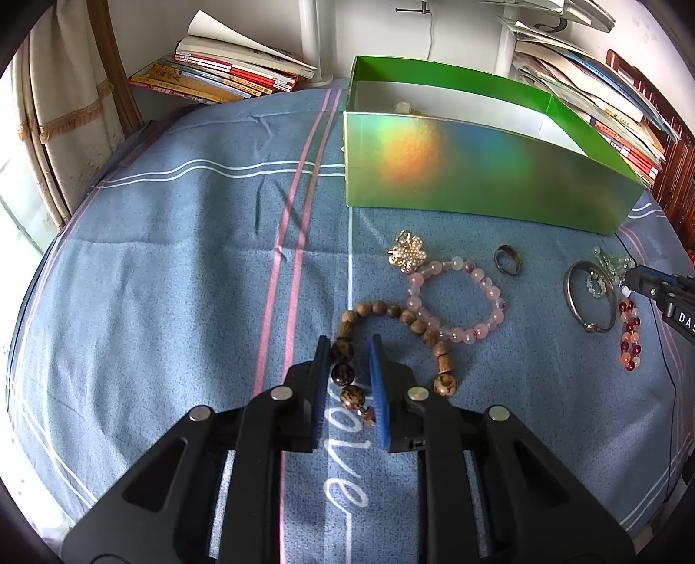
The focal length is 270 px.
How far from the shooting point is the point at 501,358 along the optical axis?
4.82 inches

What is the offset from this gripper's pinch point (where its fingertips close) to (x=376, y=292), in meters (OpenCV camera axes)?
(0.017, -0.025, 0.017)

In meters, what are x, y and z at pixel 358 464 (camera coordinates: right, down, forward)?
(0.005, 0.084, 0.098)

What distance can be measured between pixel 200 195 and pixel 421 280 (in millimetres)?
185

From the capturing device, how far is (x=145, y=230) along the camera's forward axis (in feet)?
0.61

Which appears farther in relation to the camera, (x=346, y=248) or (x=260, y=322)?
(x=346, y=248)

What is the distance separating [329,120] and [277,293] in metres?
0.23

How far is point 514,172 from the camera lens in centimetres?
14.1

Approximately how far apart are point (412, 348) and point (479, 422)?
65 mm

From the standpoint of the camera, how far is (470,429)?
6.2cm

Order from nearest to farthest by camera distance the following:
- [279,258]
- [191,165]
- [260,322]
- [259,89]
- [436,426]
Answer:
[436,426] → [260,322] → [279,258] → [191,165] → [259,89]

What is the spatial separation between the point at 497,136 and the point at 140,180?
1.184ft

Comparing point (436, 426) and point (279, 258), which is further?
point (279, 258)

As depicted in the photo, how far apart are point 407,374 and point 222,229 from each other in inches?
6.21

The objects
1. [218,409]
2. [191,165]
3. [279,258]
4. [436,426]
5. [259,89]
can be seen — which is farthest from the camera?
[259,89]

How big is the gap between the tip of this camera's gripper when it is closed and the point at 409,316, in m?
0.04

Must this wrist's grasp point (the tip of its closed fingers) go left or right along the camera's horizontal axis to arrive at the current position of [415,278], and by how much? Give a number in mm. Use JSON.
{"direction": "right", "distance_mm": 38}

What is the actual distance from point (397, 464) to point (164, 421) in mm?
123

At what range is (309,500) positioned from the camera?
3.43 inches

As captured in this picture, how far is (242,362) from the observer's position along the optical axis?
0.411 feet

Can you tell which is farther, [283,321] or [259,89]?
[259,89]

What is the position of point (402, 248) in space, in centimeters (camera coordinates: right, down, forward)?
(3.0, -1.5, 14.7)

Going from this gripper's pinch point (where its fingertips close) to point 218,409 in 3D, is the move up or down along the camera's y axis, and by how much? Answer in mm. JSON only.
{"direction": "down", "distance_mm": 32}

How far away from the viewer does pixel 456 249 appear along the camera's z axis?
6.47 inches

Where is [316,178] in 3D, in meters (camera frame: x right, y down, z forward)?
(-0.026, -0.080, 0.207)

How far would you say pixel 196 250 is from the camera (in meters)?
0.16

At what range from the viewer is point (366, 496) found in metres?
0.09
